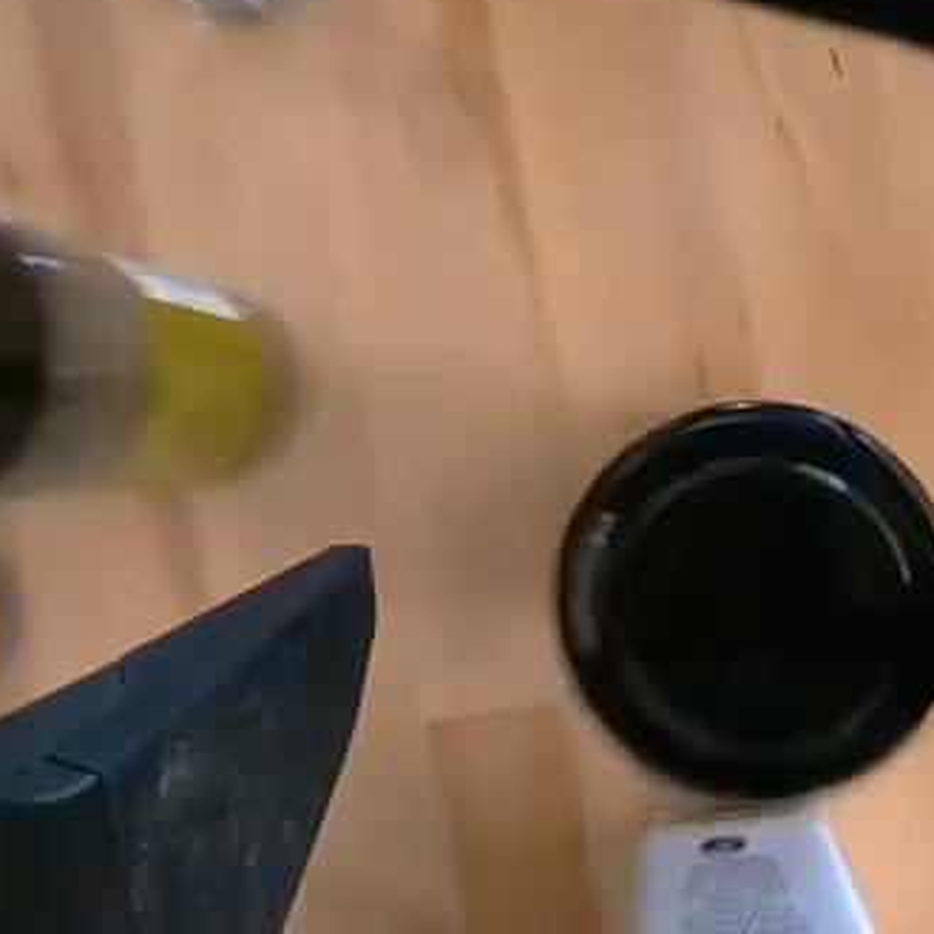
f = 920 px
### how wide is the dark lid located at x=759, y=566, more than 0.7 inches?
a. No
b. Yes
b

